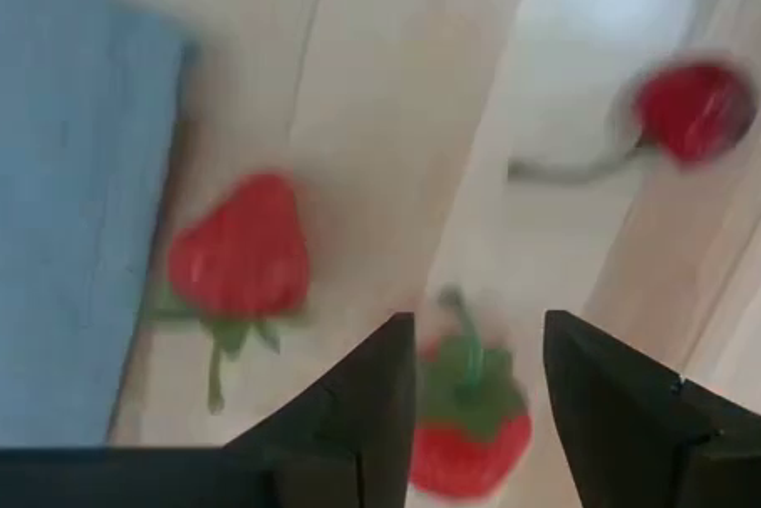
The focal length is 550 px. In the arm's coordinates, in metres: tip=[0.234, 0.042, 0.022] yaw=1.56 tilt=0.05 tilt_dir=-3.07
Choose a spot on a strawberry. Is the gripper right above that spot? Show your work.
Strawberry: pixel (466, 411)
Spot straight below the gripper: (469, 263)
Error right in the picture: about -0.001 m
Error up in the picture: about -0.032 m
Picture right, in the arm's axes = (cos(yaw), sin(yaw)) = (cos(1.56), sin(1.56)) = (0.011, 1.000)
Picture up, in the arm's axes = (-sin(yaw), cos(yaw)) = (-1.000, 0.011)
Move = error right * picture right + error up * picture up = -0.001 * (0.011, 1.000) + (-0.032) * (-1.000, 0.011) = (0.032, -0.001) m
New position = tip + move = (0.234, 0.042) + (0.032, -0.001) = (0.266, 0.041) m
Distance to move = sqrt(0.032^2 + (-0.001)^2) = 0.032 m
Lined up (within 0.02 m)? 0.032 >= 0.02, so no
